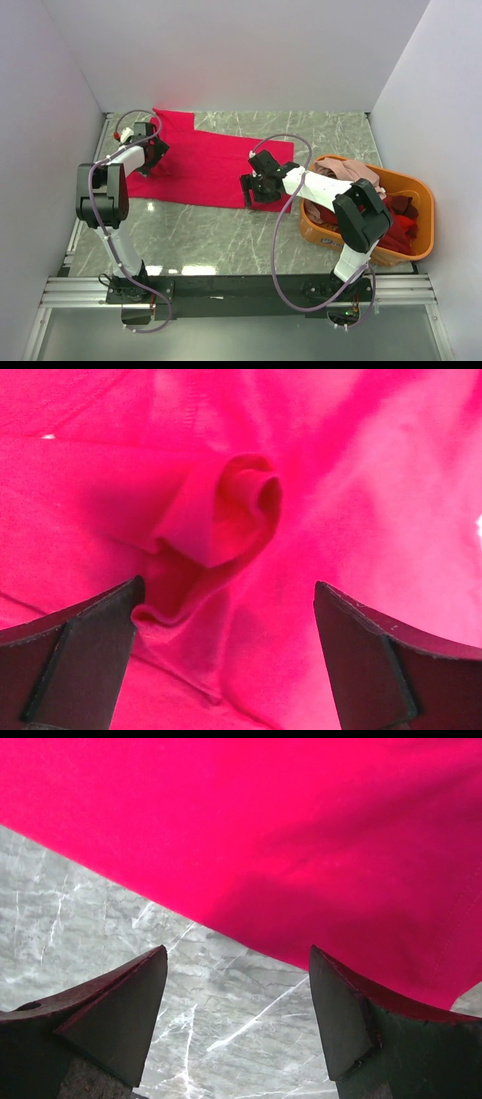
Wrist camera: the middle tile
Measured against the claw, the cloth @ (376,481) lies right.
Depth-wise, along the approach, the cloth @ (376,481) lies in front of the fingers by 0.08 meters.
